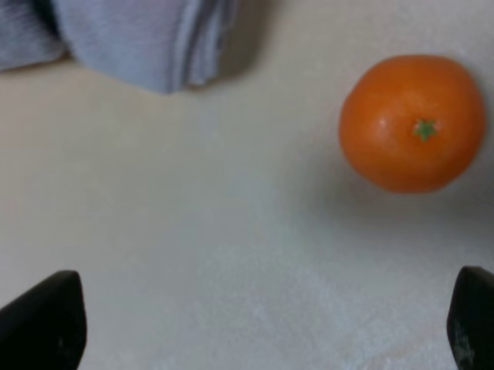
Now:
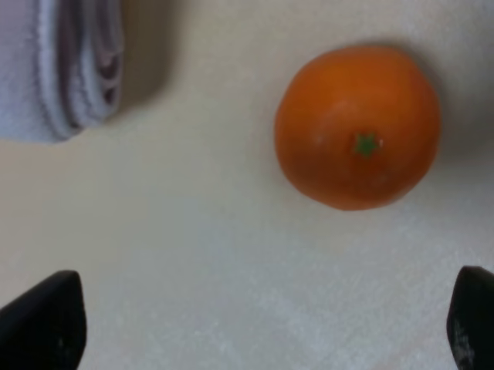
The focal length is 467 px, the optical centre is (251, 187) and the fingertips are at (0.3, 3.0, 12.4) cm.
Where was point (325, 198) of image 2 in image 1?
[381, 175]
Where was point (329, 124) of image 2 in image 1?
[398, 109]
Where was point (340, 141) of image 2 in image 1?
[405, 124]
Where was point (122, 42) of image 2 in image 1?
[234, 20]
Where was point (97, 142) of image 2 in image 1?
[188, 102]
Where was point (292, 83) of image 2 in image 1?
[365, 75]
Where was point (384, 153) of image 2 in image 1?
[439, 138]
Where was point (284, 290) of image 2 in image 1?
[319, 266]
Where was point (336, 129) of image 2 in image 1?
[402, 114]
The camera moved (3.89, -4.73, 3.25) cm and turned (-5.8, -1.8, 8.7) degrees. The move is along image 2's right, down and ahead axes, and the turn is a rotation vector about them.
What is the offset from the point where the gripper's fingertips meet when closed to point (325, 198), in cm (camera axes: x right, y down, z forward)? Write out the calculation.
Match in image 1: (381, 175)
Lens distortion: small
Corrected for the turn = (381, 175) rotated by (5.8, 1.8, -8.7) degrees = (391, 106)
Parallax in y = 106 - 198 = -92 px
Pixels from centre = 106 - 187 = -81 px
Depth = (focal length * move down - pixels from centre * move ahead) / parallax = (467 * (-4.73) - (-81) * 3.25) / (-92) = (-2208.91 - (-263.25)) / (-92) = -1945.66 / (-92) = 21.1 cm
Right of the camera = (x - centre x) * depth / focal length = (325 - 251) * 21.1 / 467 = 3.3 cm
Down from the camera = (y - centre y) * depth / focal length = (198 - 187) * 21.1 / 467 = 0.5 cm
Offset = (right, down, depth) - fingertips = (3.3, 0.5, 21.1) - (0.3, 3.0, 12.4) = (3.0, -2.5, 8.7) cm
Would closing now pinch that exact spot? no
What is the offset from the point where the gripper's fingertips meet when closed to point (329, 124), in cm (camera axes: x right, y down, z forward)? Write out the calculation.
Match in image 1: (398, 109)
Lens distortion: small
Corrected for the turn = (398, 109) rotated by (5.8, 1.8, -8.7) degrees = (400, 35)
Parallax in y = 35 - 124 = -89 px
Pixels from centre = 35 - 187 = -152 px
Depth = (focal length * move down - pixels from centre * move ahead) / parallax = (467 * (-4.73) - (-152) * 3.25) / (-89) = (-2208.91 - (-494)) / (-89) = -1714.91 / (-89) = 19.3 cm
Right of the camera = (x - centre x) * depth / focal length = (329 - 251) * 19.3 / 467 = 3.2 cm
Down from the camera = (y - centre y) * depth / focal length = (124 - 187) * 19.3 / 467 = -2.6 cm
Offset = (right, down, depth) - fingertips = (3.2, -2.6, 19.3) - (0.3, 3.0, 12.4) = (2.9, -5.6, 6.9) cm
Would closing now pinch that exact spot? no
